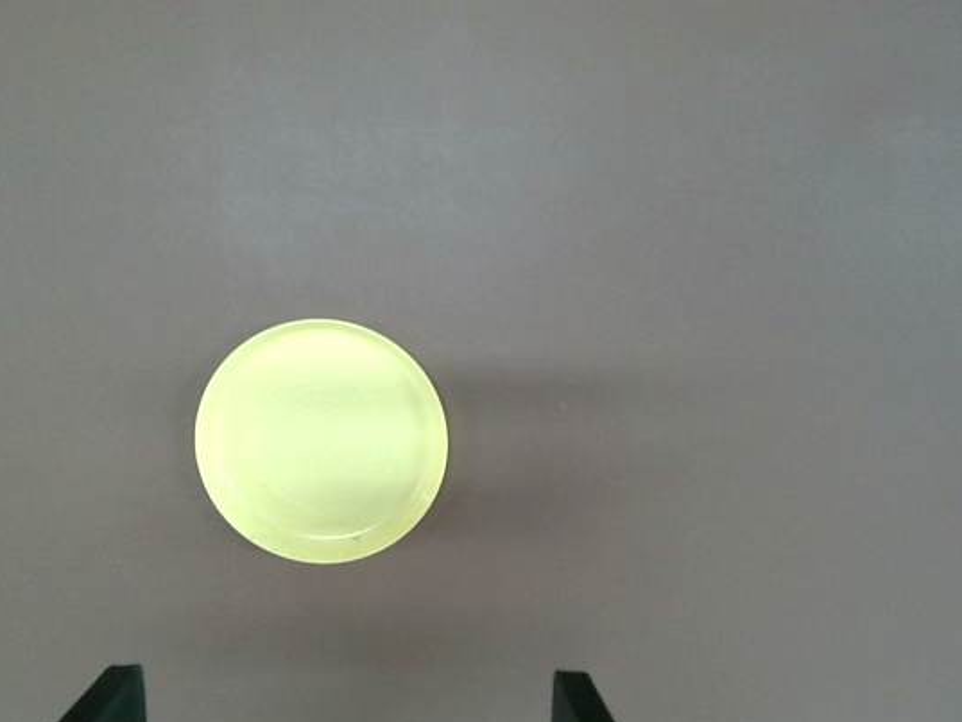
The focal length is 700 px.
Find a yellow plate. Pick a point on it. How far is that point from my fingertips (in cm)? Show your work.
Where the fingertips would meet: pixel (354, 685), depth ≈ 16.4 cm
Yellow plate: pixel (321, 429), depth ≈ 52.3 cm
Ahead = object depth - fingertip depth = 52.3 - 16.4 = 35.9 cm
Right of the fingertips ≈ -4.9 cm
Down from the fingertips ≈ -6.3 cm
Total distance = √(ahead² + right² + down²) = √(35.9² + (-4.9)² + (-6.3)²) = 36.8 cm
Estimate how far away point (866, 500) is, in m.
0.539
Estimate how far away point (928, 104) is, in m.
0.471
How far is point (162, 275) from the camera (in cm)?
49.6
